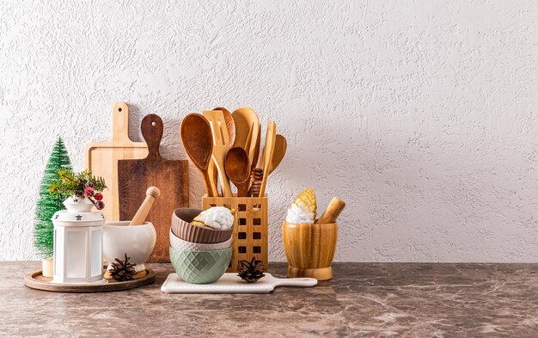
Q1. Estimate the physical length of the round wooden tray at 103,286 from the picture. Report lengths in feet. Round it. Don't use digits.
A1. One foot.

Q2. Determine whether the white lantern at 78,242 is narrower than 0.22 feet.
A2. No.

